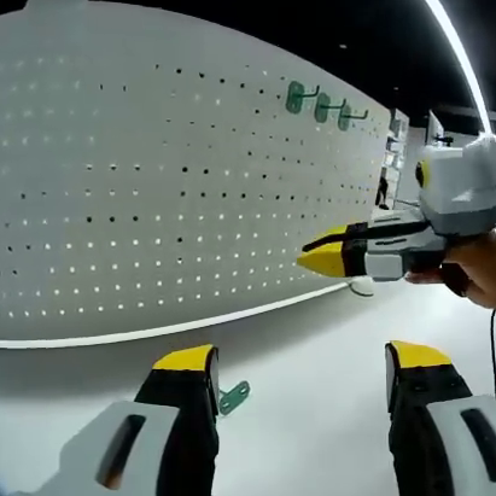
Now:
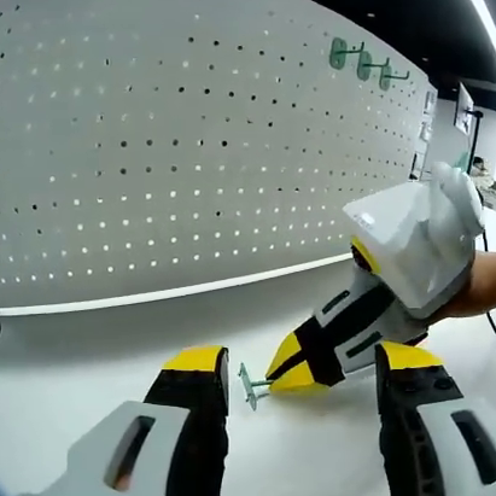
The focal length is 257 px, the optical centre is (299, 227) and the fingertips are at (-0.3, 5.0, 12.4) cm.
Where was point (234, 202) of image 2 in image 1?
[199, 249]
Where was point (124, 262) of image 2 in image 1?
[95, 303]
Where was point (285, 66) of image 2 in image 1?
[240, 114]
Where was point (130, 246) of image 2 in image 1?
[98, 290]
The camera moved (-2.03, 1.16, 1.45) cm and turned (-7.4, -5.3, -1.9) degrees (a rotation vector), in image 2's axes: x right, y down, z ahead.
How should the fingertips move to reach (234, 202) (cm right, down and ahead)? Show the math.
Match in image 1: (199, 249)
Lens distortion: too large to triangulate
Depth ≈ 27.8 cm
Right of the camera ≈ -7.2 cm
Down from the camera ≈ -2.8 cm
Offset = (right, down, depth) - fingertips = (-7.2, -2.8, 27.8) - (-0.3, 5.0, 12.4) = (-6.9, -7.8, 15.4) cm
Between the fingers? no
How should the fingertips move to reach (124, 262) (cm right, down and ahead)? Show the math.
Match in image 1: (95, 303)
Lens distortion: too large to triangulate
Depth ≈ 22.4 cm
Right of the camera ≈ -18.4 cm
Down from the camera ≈ 3.7 cm
Offset = (right, down, depth) - fingertips = (-18.4, 3.7, 22.4) - (-0.3, 5.0, 12.4) = (-18.1, -1.3, 10.0) cm
Between the fingers? no
